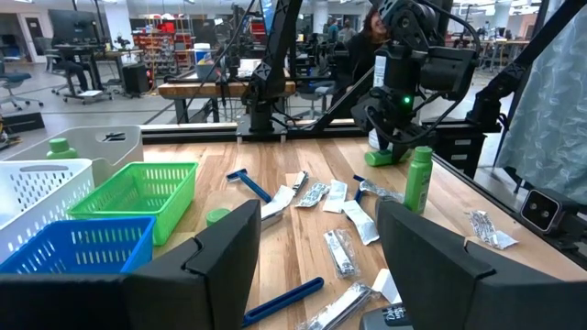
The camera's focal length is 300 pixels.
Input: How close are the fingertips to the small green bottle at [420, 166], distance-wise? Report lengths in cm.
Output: 33.1cm.
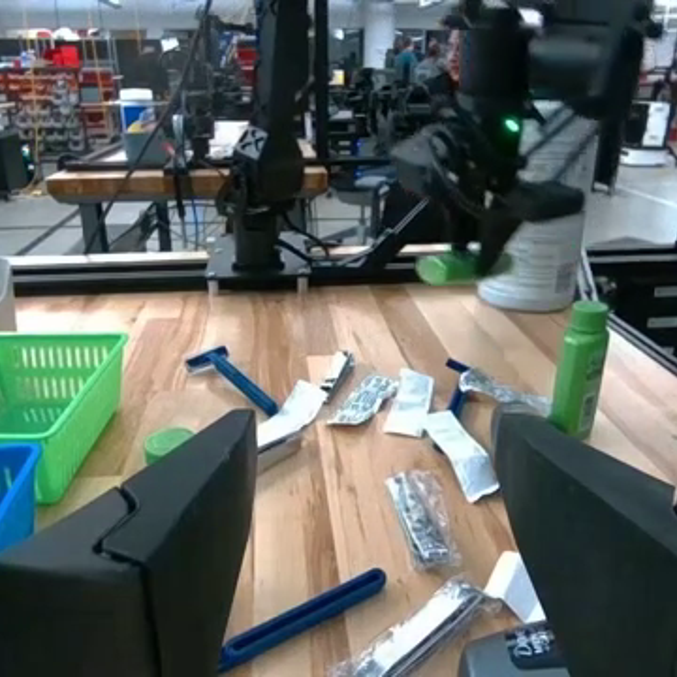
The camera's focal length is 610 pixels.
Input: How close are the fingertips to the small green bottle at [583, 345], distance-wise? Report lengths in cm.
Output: 33.1cm.
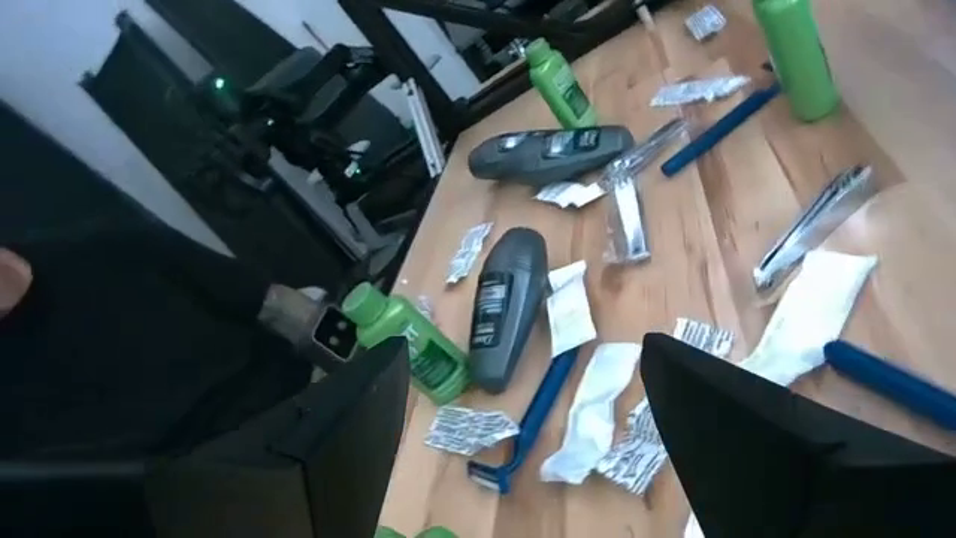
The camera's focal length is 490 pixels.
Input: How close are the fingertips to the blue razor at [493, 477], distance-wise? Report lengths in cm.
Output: 16.0cm.
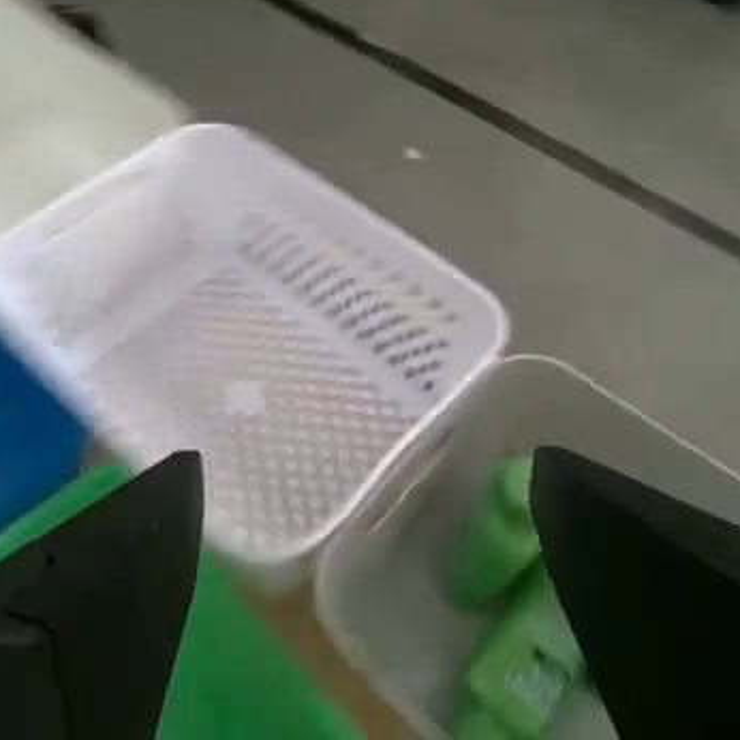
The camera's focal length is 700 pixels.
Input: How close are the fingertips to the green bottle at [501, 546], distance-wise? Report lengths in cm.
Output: 14.1cm.
